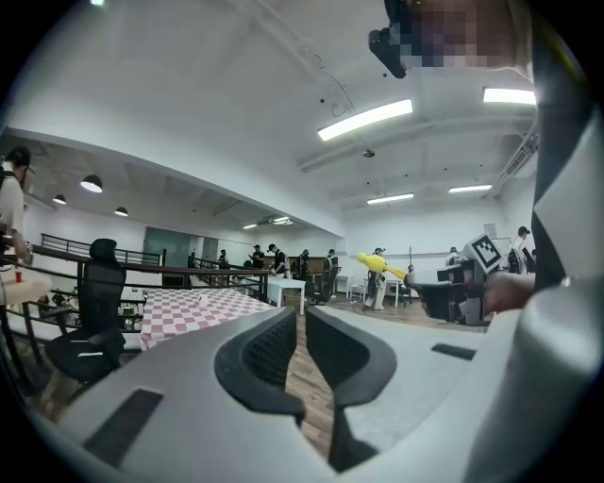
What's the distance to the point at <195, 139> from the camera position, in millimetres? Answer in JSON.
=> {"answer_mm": 1206}
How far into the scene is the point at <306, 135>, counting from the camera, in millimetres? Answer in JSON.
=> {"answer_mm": 2020}
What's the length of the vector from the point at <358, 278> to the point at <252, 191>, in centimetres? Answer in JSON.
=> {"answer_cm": 367.7}
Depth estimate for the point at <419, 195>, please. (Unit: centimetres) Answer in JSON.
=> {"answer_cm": 294.7}
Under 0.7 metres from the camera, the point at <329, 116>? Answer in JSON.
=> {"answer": false}
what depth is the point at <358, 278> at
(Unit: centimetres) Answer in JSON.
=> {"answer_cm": 396.5}
